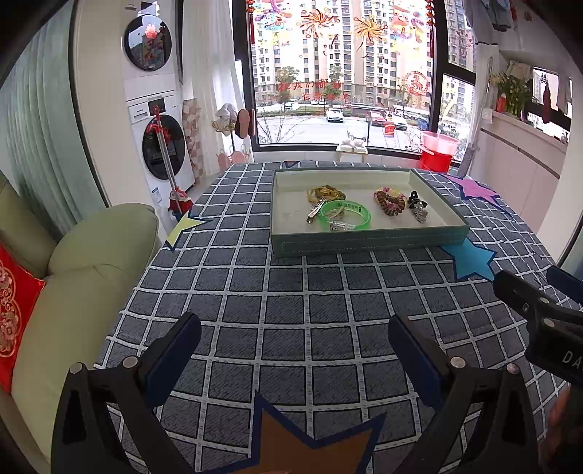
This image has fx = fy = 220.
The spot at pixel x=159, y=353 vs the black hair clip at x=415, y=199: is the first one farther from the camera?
no
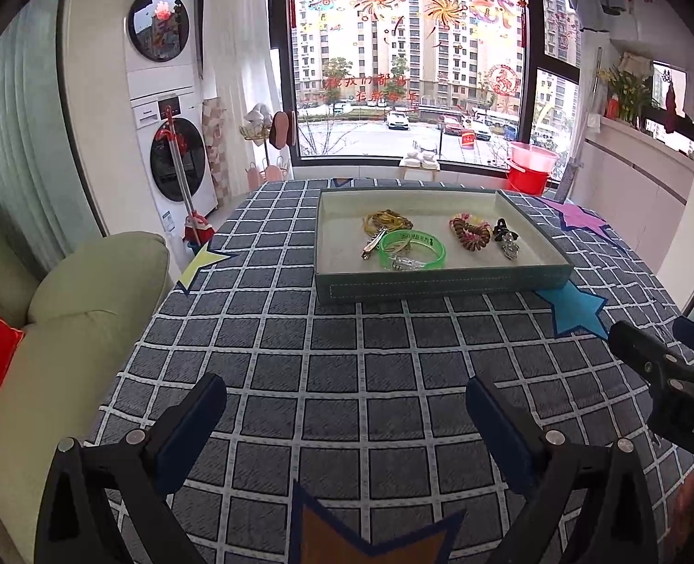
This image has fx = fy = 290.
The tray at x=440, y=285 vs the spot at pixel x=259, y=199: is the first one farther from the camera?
no
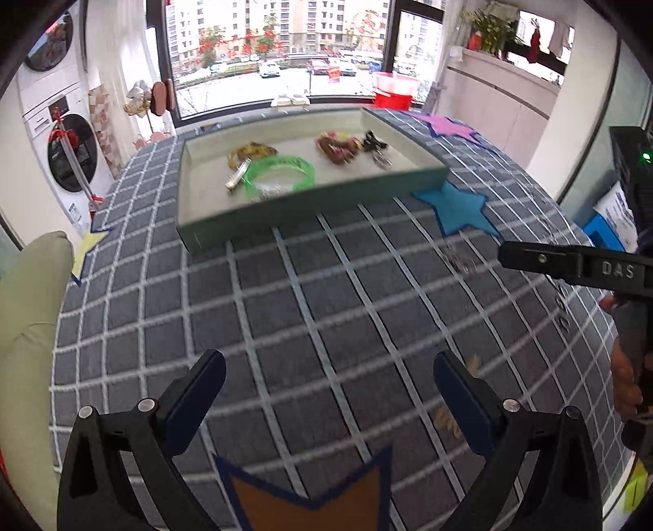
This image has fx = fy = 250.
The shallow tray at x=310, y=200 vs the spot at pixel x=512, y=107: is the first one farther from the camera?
no
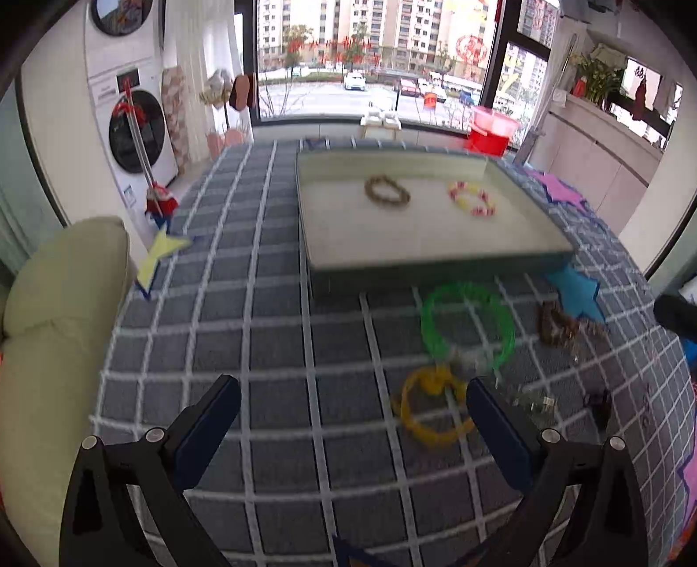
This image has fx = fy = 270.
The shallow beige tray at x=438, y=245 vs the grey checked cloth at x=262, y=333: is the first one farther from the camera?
yes
